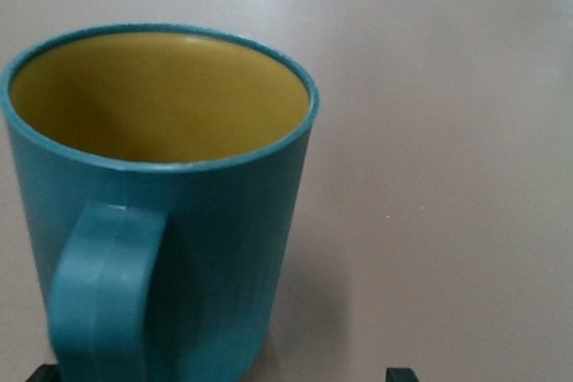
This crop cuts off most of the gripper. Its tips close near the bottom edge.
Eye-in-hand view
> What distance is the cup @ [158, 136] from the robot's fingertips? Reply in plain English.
From the fingertips, the distance to the cup comes to 8.0 centimetres.
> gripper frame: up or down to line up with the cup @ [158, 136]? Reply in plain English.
For pointing at the cup @ [158, 136], the required vertical shift in the tool frame is up.
